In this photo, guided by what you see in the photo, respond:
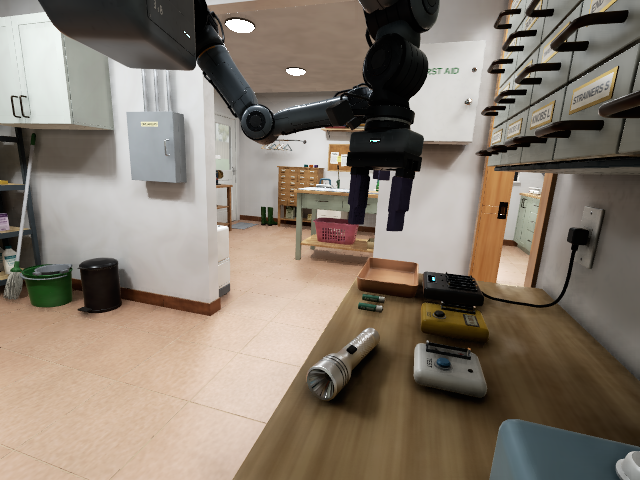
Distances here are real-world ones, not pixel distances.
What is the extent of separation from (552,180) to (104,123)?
8.877ft

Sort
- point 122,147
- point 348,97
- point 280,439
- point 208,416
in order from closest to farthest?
point 280,439
point 348,97
point 208,416
point 122,147

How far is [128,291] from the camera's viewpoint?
8.771 feet

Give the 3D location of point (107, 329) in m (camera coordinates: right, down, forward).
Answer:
(-1.454, 0.613, 2.216)

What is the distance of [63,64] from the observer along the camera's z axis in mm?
2037

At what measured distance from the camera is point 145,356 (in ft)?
6.334

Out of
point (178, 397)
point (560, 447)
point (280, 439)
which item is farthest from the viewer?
point (178, 397)

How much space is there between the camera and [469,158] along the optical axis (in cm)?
176.2

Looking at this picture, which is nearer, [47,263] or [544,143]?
[544,143]

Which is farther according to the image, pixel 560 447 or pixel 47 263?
pixel 47 263

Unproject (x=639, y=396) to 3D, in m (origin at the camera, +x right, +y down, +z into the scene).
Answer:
(0.428, 0.210, 0.434)

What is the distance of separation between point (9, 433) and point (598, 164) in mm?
2083

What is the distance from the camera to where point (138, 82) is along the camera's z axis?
2.272m

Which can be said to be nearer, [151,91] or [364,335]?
[364,335]

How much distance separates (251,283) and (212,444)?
1.917m

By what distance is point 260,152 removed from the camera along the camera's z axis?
648.8 centimetres

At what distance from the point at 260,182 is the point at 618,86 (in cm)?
659.1

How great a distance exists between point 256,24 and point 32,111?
2110 mm

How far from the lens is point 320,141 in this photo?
6.095 metres

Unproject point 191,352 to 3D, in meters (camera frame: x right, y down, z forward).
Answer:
(-0.791, 0.692, 1.992)

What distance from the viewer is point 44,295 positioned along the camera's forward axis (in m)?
2.467

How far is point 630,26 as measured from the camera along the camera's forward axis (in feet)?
0.874

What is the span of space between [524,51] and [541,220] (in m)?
0.474
